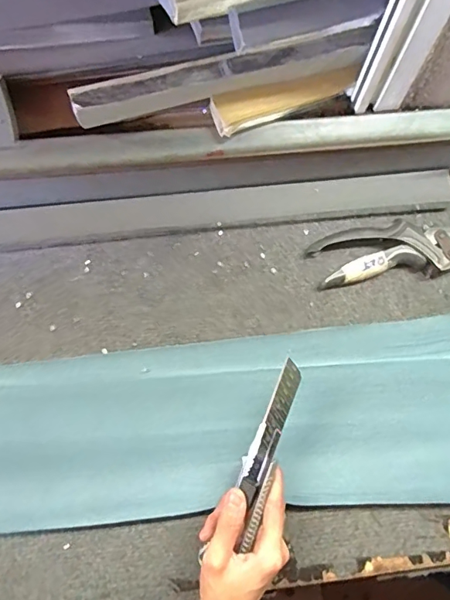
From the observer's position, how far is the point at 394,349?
0.46 meters

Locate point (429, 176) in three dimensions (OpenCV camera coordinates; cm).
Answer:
(22.7, -13.7, 52.7)

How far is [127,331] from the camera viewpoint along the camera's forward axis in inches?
19.19

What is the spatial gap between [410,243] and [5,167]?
1.366 feet

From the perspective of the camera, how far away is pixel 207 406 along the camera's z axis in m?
0.43

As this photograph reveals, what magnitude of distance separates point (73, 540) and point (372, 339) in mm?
332

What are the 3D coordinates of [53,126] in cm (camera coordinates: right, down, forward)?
(-16.8, -17.0, 46.5)

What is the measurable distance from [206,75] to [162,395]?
0.953 ft

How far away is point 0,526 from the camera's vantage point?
0.41 metres

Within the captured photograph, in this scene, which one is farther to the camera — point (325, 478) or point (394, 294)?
point (394, 294)

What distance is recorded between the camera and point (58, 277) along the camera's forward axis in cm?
50.2

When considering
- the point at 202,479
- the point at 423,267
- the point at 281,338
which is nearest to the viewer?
the point at 202,479

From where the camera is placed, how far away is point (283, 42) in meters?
0.40

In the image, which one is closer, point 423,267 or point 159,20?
point 159,20

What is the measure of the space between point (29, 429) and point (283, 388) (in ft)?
0.73

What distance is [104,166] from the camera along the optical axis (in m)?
0.46

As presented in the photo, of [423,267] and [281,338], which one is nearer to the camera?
[281,338]

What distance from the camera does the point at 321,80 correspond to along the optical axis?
48.0 cm

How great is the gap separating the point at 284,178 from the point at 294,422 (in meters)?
0.26

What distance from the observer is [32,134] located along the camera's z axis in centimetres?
46.4

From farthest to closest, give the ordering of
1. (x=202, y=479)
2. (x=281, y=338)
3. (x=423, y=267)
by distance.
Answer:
(x=423, y=267), (x=281, y=338), (x=202, y=479)

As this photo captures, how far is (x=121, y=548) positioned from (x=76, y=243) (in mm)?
303

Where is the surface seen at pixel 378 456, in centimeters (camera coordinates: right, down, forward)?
(13.9, 14.2, 43.2)
